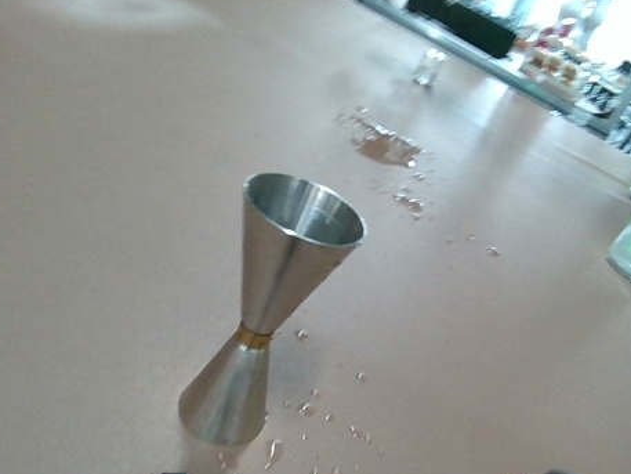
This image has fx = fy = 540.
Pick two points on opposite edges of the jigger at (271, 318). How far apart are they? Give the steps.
Physical size ≈ 12.5 cm
Endpoints: (234, 444), (312, 183)
Apparent size = sqrt((312 - 234)^2 + (444 - 183)^2) = 272 px
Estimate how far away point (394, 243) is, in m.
0.480
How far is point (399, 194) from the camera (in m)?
0.577
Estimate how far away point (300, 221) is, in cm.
21.6
